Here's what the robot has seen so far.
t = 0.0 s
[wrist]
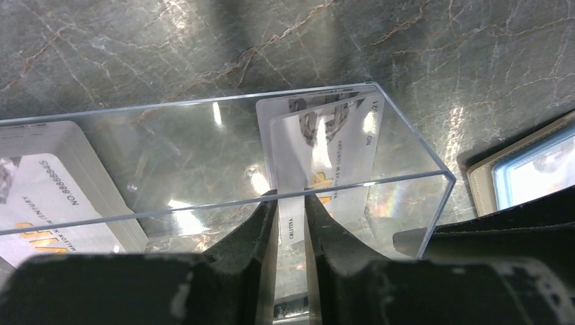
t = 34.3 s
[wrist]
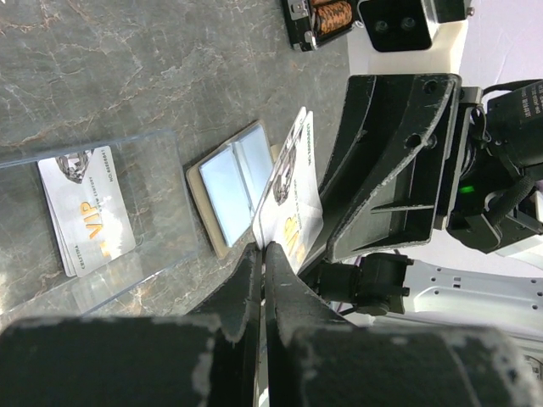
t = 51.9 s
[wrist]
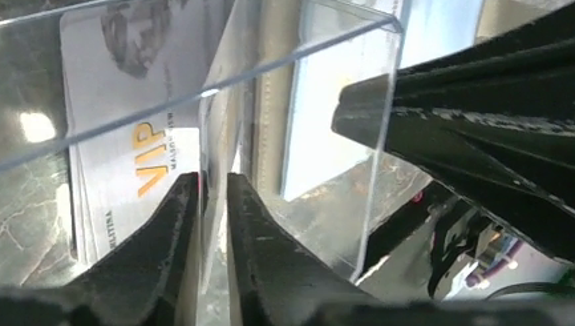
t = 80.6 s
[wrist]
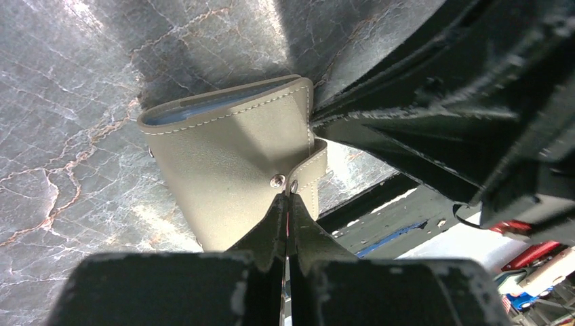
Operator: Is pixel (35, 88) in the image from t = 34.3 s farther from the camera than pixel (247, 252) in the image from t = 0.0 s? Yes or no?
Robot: yes
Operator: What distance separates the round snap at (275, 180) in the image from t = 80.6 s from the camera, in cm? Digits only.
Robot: 15.0
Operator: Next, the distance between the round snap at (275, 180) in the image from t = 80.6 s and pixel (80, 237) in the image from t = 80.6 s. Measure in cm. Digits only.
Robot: 11.2
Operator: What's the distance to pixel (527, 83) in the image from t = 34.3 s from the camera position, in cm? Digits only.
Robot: 26.2
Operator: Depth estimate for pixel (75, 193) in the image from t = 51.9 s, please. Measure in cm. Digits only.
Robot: 17.5
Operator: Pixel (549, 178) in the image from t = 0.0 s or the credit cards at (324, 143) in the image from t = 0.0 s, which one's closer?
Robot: credit cards at (324, 143) in the image from t = 0.0 s
